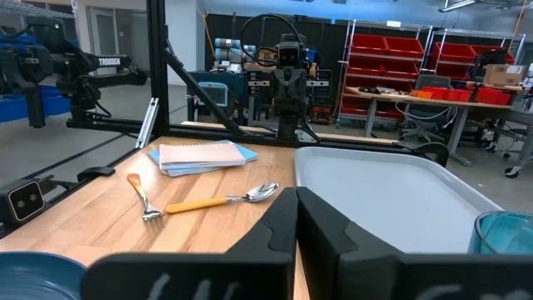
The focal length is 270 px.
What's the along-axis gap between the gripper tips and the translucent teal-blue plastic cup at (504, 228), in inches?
1.7

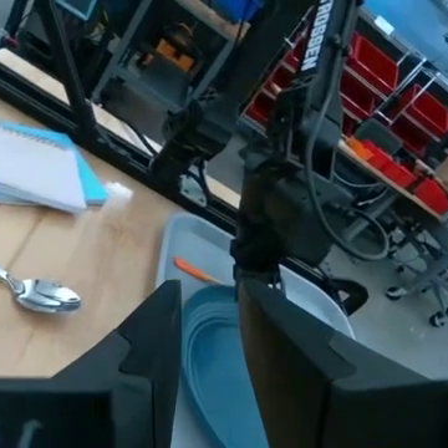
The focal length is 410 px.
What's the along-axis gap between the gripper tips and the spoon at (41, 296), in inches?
8.5

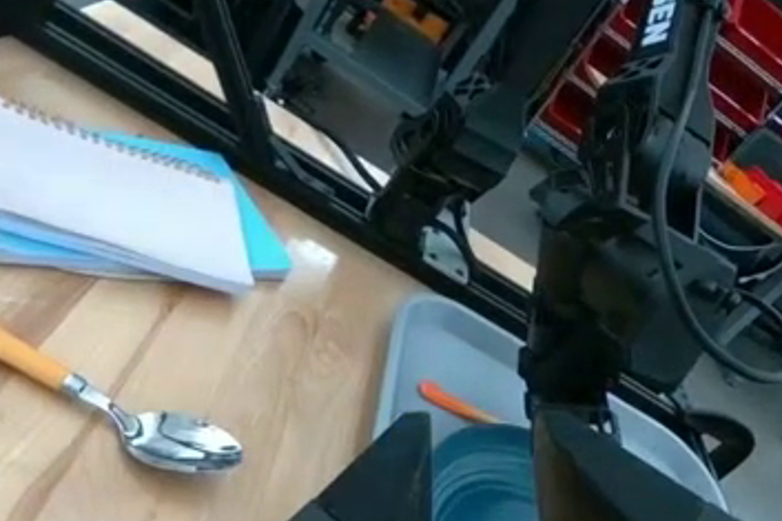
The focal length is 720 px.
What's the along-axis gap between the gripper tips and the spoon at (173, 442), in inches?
8.5

